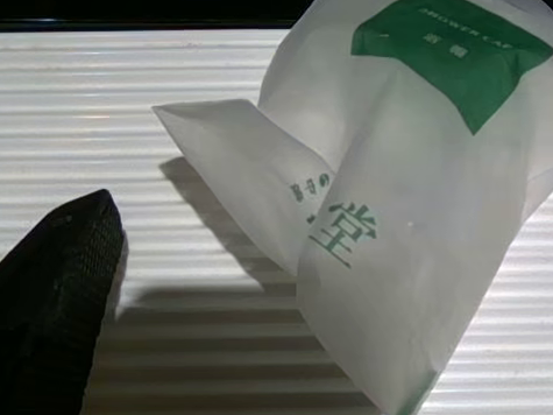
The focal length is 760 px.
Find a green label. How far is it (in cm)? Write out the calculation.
Location: (433, 30)
Edge pixels: (387, 7), (513, 90)
Apparent size = √((513 - 387)² + (90 - 7)²) = 151 px
Physical size ≈ 2.7 cm
Depth = focal length × physical size / apparent size = 760 × 2.7 / 151 = 13.6 cm
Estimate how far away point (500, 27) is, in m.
0.134
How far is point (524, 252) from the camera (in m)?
0.151
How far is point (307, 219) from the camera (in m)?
0.116
